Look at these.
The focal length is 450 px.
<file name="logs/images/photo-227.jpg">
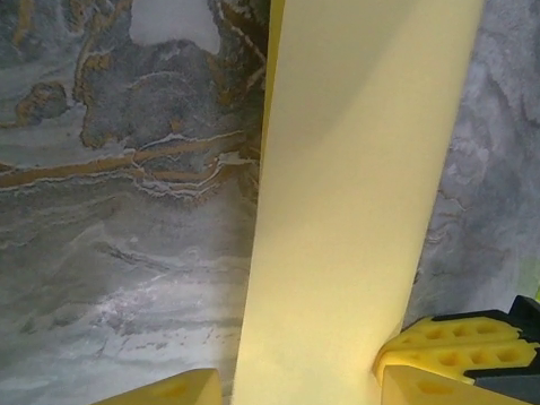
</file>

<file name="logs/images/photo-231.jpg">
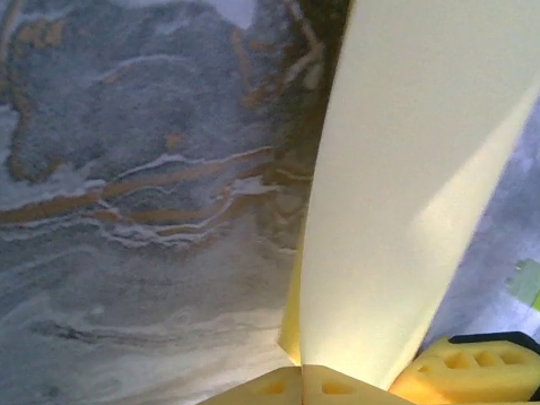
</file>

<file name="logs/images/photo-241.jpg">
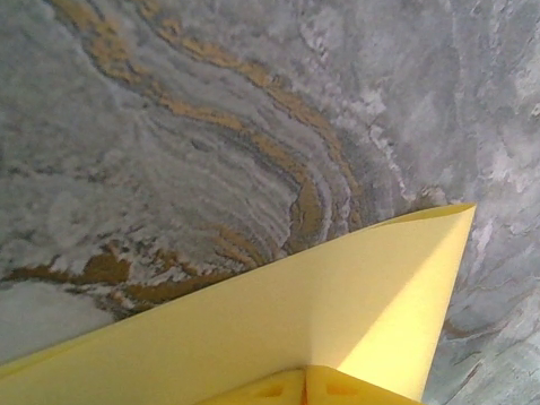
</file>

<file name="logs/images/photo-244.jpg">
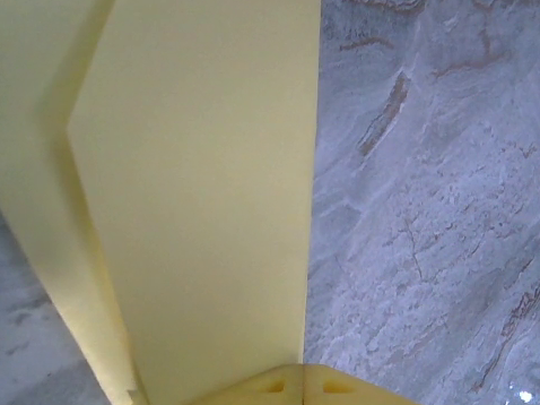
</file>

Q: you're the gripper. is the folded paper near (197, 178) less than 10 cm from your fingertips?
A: Yes
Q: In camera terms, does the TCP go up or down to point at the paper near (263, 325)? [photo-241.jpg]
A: Up, in its own frame.
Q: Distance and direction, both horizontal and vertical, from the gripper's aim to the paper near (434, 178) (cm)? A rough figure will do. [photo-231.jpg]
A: Approximately 3 cm to the right and 3 cm up.
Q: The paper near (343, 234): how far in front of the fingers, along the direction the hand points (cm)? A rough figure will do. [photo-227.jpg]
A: 6 cm along the approach axis.
